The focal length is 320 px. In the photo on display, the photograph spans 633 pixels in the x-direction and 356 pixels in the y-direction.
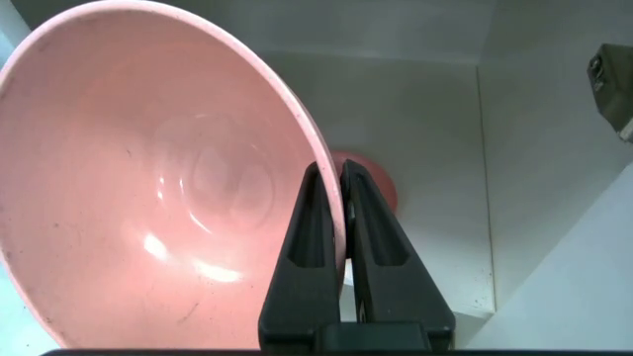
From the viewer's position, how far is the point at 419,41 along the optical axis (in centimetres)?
55.9

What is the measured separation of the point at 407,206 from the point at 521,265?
0.134 meters

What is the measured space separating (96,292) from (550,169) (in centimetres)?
28.6

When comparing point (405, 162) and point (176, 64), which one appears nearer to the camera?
point (176, 64)

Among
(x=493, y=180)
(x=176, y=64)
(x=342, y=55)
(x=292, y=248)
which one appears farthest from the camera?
(x=342, y=55)

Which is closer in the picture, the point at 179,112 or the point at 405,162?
the point at 179,112

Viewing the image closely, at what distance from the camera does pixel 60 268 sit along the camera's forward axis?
139 mm

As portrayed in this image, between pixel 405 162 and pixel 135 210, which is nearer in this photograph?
pixel 135 210

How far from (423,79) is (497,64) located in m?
0.128

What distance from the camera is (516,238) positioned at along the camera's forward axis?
268mm

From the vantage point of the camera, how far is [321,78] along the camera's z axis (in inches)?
21.62

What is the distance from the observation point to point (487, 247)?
322 millimetres

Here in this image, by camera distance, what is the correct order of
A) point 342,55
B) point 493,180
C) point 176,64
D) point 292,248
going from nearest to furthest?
point 292,248 < point 176,64 < point 493,180 < point 342,55

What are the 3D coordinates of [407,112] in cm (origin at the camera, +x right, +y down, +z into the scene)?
(13.7, -9.8, 46.9)

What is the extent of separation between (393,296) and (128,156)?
14.2cm

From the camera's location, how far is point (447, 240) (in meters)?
0.333

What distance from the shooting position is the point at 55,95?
125mm

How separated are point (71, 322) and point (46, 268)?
25 mm

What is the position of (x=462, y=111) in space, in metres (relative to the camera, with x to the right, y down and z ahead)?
(0.210, -0.096, 0.453)

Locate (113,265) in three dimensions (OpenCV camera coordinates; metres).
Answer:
(-0.096, 0.042, 0.152)

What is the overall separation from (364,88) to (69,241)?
0.456m

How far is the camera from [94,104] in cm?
13.7

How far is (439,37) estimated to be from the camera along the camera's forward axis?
550mm
